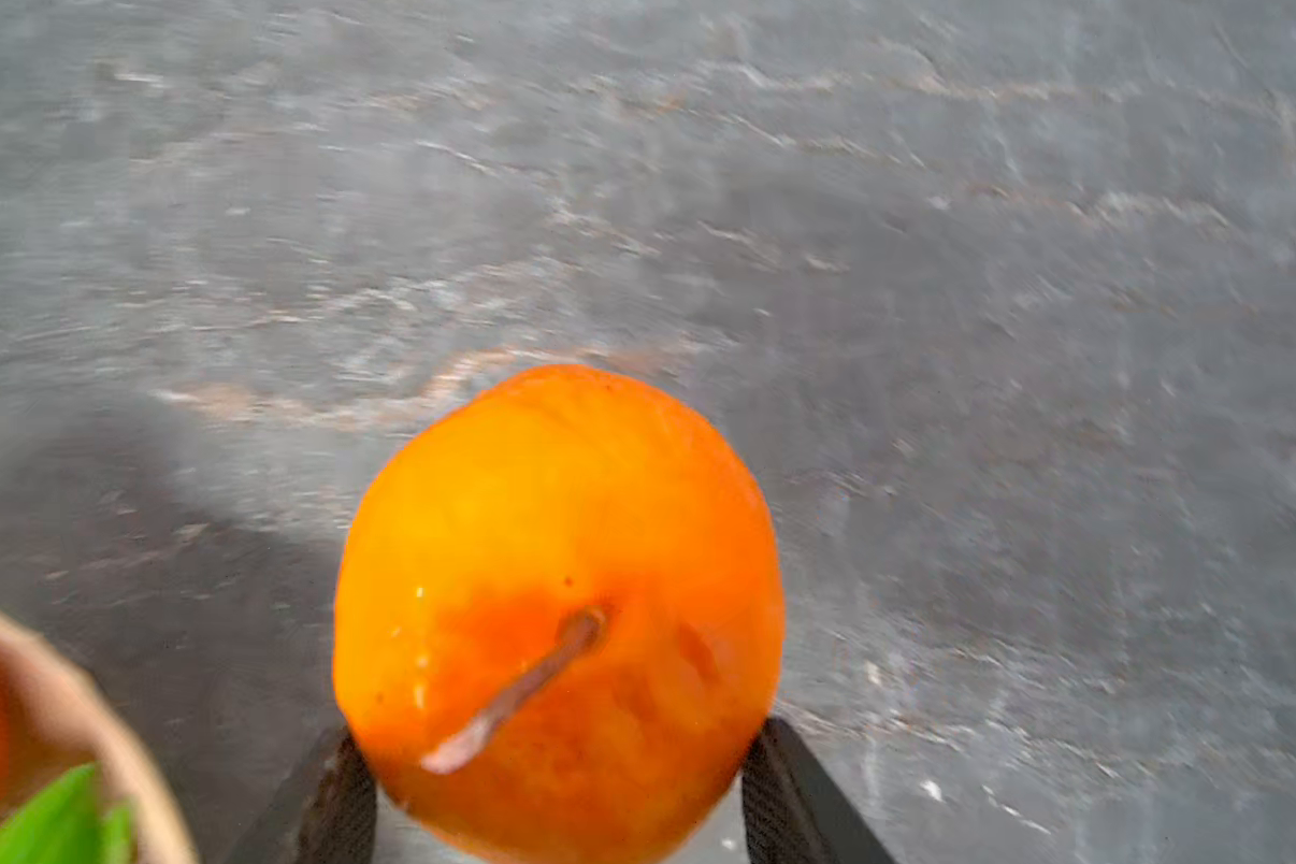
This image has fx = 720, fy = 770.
Jaw opening for the orange at <565, 521>? A rough figure will do.
Answer:
6 cm
What's the range from the camera to the orange at <565, 521>? A rough figure will do.
Answer:
8 cm
